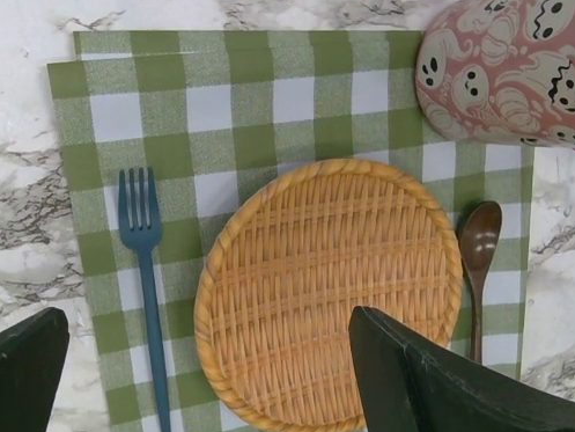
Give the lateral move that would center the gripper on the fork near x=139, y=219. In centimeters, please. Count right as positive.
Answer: -4.5
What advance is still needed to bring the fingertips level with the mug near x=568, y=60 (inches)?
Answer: 4.3
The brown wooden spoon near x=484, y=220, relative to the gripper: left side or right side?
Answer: right
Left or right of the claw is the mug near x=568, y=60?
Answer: right
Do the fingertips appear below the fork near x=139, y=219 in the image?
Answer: yes
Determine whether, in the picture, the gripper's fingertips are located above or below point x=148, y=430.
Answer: above
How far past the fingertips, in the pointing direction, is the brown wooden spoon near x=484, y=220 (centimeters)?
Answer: 14.7
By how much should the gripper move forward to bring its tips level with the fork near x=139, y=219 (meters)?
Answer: 0.112
